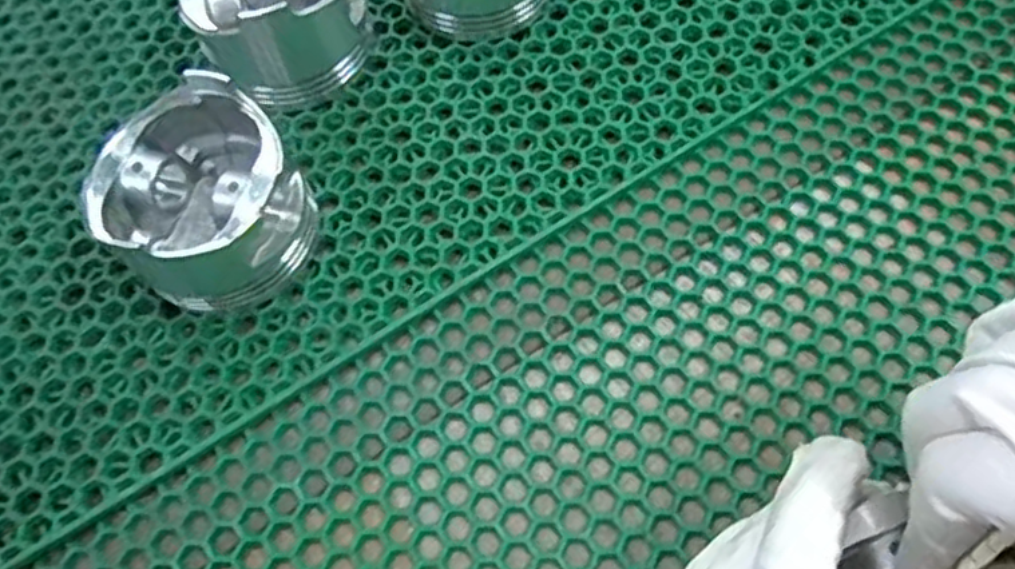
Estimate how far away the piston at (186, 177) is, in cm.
32.3
